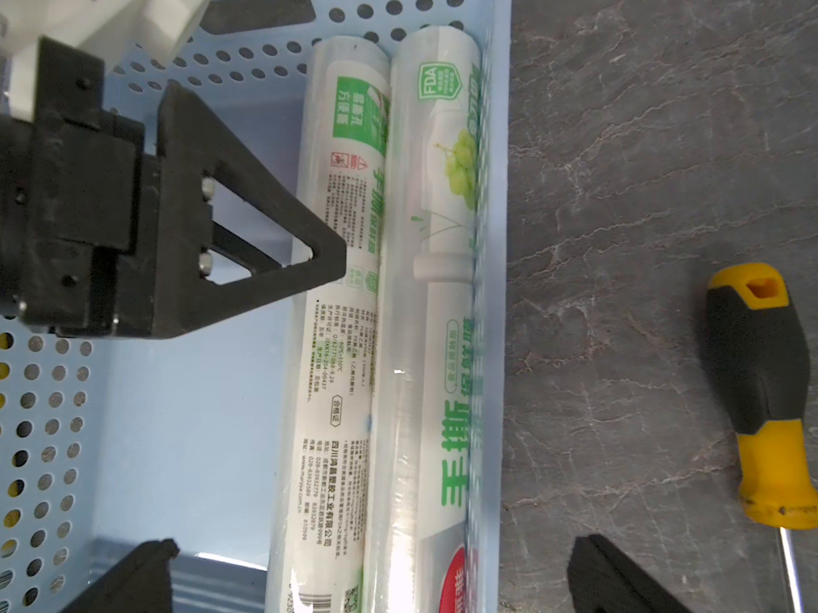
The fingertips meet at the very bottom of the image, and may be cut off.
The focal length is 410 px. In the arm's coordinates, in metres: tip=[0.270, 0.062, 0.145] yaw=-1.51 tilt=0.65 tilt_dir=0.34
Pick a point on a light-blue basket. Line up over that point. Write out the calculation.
Light-blue basket: pixel (196, 428)
Where the gripper would land: (413, 495)
Error right in the picture ≈ -0.142 m
Error up in the picture ≈ 0.024 m
Picture right, in the arm's axes = (cos(yaw), sin(yaw)) = (cos(-1.51), sin(-1.51)) = (0.061, -0.998)
Picture up, in the arm's axes = (-sin(yaw), cos(yaw)) = (0.998, 0.061)
Move = error right × picture right + error up × picture up = -0.142 × (0.061, -0.998) + 0.024 × (0.998, 0.061) = (0.015, 0.143) m
New position = tip + move = (0.270, 0.062) + (0.015, 0.143) = (0.285, 0.205) m
Length of the move = √(0.015² + 0.143²) = 0.144 m
Lined up before the move (within 0.02 m)? 0.144 ≥ 0.02, so no
